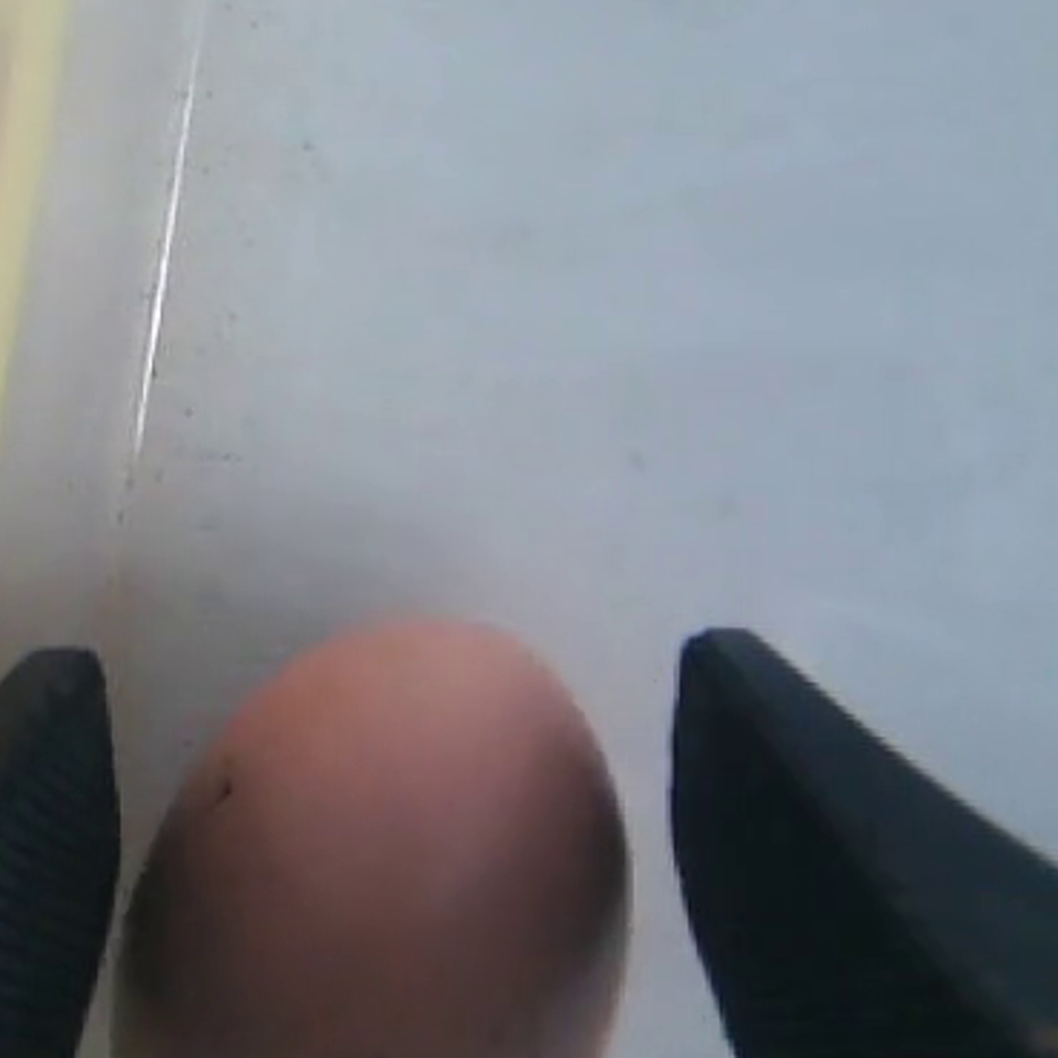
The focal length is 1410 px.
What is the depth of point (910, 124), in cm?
13.6
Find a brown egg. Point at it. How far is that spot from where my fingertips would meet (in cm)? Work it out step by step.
Where the fingertips would meet: pixel (393, 745), depth ≈ 12.0 cm
Brown egg: pixel (382, 901), depth ≈ 9.3 cm
Forward = object depth - fingertip depth = 9.3 - 12.0 = -2.7 cm
Right of the fingertips ≈ -0.1 cm
Down from the fingertips ≈ 0.3 cm
Total distance = sqrt(forward^2 + right^2 + down^2) = sqrt((-2.7)^2 + (-0.1)^2 + 0.3^2) = 2.7 cm
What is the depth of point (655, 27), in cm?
14.0
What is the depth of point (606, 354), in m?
0.140
